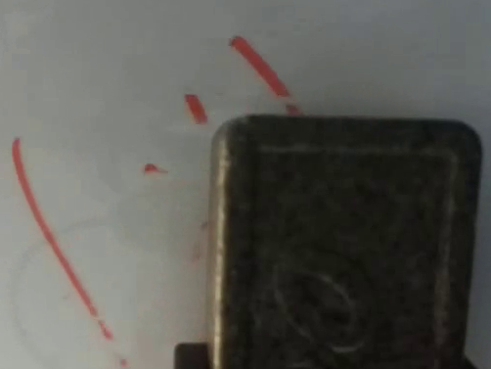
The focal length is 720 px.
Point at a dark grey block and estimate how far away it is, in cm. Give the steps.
Location: (342, 194)
Edges: (210, 325), (463, 337)
Apparent size = √((463 − 210)² + (337 − 325)²) = 253 px
Physical size ≈ 4.9 cm
Depth = focal length × physical size ÷ apparent size = 720 × 4.9 ÷ 253 = 13.9 cm
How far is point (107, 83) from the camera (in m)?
0.174
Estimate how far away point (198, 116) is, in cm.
17.3
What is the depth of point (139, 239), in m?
0.177
